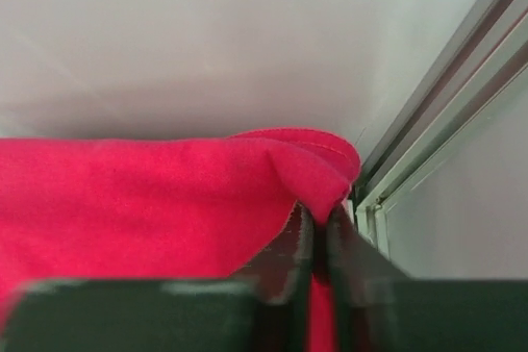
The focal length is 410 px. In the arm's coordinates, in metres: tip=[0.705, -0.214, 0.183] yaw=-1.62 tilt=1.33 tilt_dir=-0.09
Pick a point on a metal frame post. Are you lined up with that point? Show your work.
Metal frame post: at (477, 69)
Going straight down, the gripper lands at: (320, 210)
Error right in the picture ≈ 0.072 m
Error up in the picture ≈ 0.069 m
Picture right, in the arm's axes = (cos(yaw), sin(yaw)) = (cos(-1.62), sin(-1.62)) = (-0.049, -0.999)
Picture up, in the arm's axes = (-sin(yaw), cos(yaw)) = (0.999, -0.049)
Move = error right * picture right + error up * picture up = 0.072 * (-0.049, -0.999) + 0.069 * (0.999, -0.049) = (0.065, -0.075) m
New position = tip + move = (0.705, -0.214) + (0.065, -0.075) = (0.770, -0.289) m
Length of the move = sqrt(0.065^2 + (-0.075)^2) = 0.099 m
Lined up (within 0.02 m)? 0.099 >= 0.02, so no
